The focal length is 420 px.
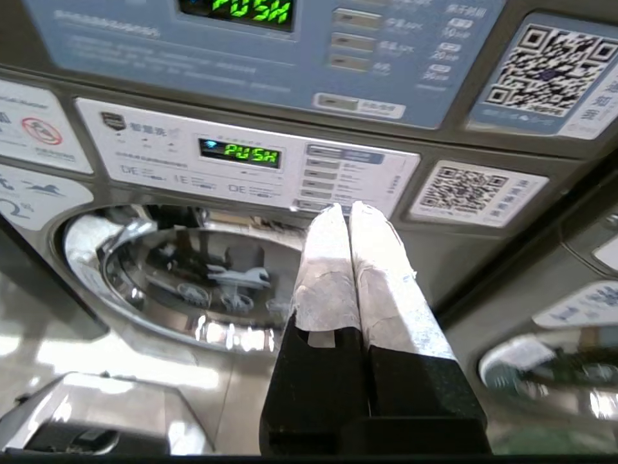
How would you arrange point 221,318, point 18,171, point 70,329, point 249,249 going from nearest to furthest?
point 18,171 < point 249,249 < point 221,318 < point 70,329

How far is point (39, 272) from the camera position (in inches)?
31.44

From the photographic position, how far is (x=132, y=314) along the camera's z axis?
0.783 meters

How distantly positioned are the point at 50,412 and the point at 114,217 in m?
0.773

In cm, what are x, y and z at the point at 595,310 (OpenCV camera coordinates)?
(35.1, 9.6, 50.6)

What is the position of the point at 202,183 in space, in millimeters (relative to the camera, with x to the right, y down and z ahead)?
(-101, -46, 401)

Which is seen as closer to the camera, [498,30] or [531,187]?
[498,30]

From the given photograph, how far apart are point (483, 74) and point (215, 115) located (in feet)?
0.629

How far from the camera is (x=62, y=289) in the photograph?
89.2 cm

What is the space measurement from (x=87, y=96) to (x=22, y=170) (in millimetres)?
169

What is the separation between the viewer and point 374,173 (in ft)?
1.194

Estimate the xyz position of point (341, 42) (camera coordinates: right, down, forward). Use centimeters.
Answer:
(2.0, -11.6, 25.7)

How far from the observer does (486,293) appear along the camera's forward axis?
0.611m

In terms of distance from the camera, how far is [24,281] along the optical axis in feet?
2.669

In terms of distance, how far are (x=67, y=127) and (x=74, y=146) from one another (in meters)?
0.026

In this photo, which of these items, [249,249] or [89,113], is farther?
[249,249]

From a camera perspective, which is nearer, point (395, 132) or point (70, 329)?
point (395, 132)

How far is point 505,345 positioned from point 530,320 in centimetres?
11.2

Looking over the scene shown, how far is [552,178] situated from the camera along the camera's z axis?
0.362m

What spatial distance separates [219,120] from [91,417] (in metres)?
0.981

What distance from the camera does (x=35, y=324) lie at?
3.393 ft

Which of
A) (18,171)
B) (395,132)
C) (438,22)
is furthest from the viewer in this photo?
(18,171)

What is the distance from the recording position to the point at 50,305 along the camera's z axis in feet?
3.034
